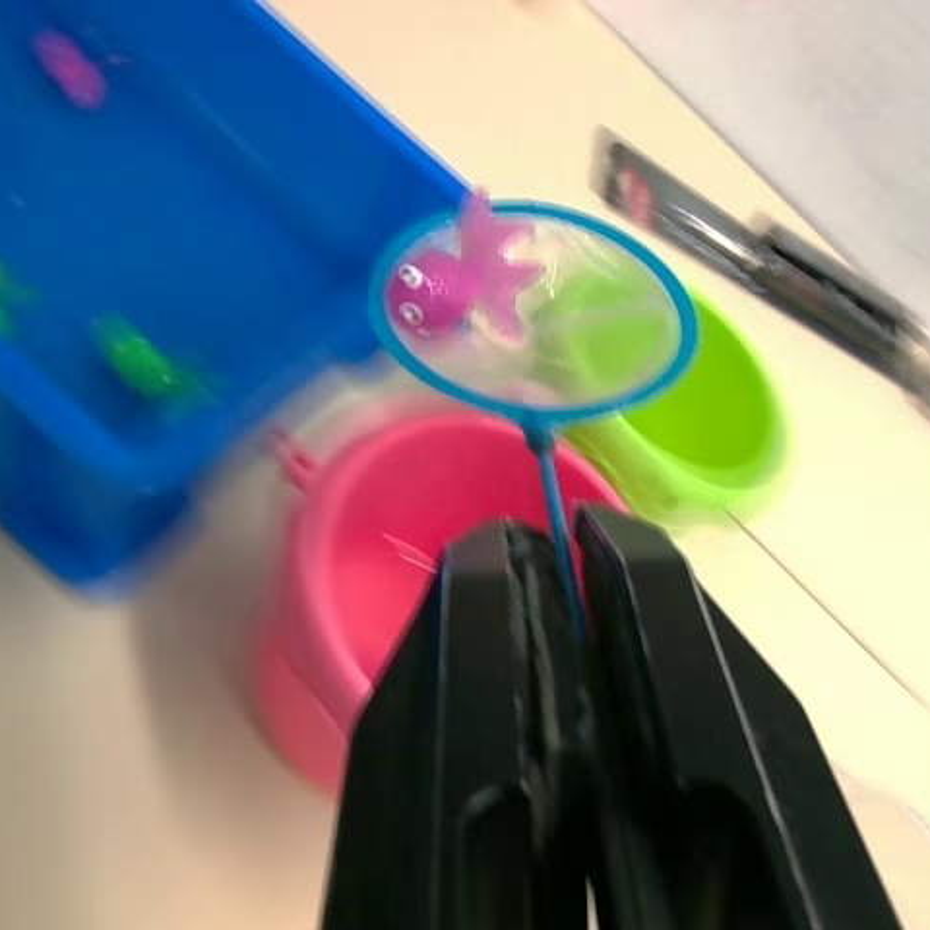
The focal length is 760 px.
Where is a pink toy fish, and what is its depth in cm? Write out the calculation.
Pixel: (438, 289)
Opposite edges: (440, 251), (520, 333)
Size in pixels = sqrt((520 - 440)^2 + (333 - 251)^2) = 115 px
Actual size: about 2.8 cm
Distance = focal length * actual size / size in pixels = 760 * 2.8 / 115 = 18.5 cm
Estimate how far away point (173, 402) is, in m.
0.272
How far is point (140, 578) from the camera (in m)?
0.251
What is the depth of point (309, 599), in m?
0.195
